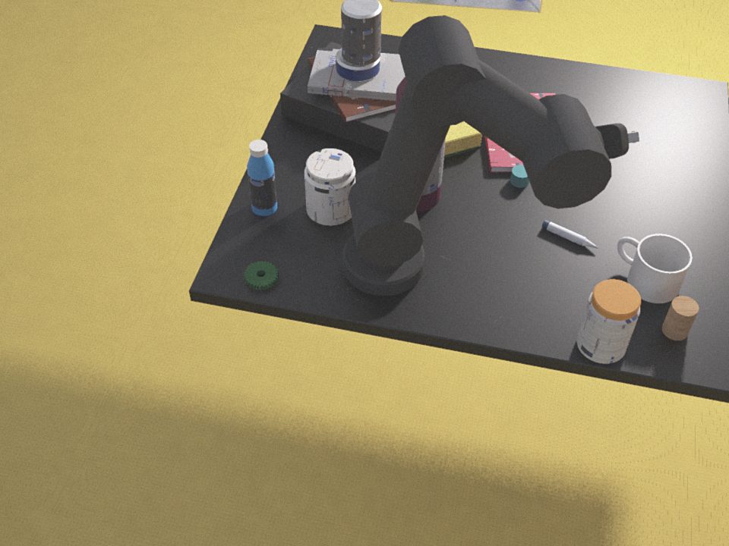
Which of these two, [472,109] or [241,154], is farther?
[241,154]

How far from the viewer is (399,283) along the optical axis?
1506 millimetres

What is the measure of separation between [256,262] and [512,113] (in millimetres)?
556

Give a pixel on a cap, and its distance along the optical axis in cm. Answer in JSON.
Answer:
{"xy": [519, 177], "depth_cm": 168.4}

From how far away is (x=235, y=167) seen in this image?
2.79 metres

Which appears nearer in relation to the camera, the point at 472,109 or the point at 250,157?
the point at 472,109

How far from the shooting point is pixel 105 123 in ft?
9.58

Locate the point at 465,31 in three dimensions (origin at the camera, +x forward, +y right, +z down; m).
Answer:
(1.282, 0.139, -0.335)

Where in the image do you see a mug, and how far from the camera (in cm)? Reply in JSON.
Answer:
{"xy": [661, 258], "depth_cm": 155.9}

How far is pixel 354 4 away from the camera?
1686 millimetres

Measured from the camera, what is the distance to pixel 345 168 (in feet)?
5.14

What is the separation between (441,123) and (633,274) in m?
0.46

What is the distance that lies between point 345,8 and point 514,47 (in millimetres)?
1653

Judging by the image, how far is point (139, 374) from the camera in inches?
89.86

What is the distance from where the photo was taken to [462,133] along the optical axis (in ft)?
5.71

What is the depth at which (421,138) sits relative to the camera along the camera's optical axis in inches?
51.86

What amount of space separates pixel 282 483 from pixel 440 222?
31.03 inches

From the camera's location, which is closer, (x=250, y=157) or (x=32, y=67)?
(x=250, y=157)

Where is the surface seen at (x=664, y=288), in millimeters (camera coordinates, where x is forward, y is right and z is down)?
(1493, 483, 25)
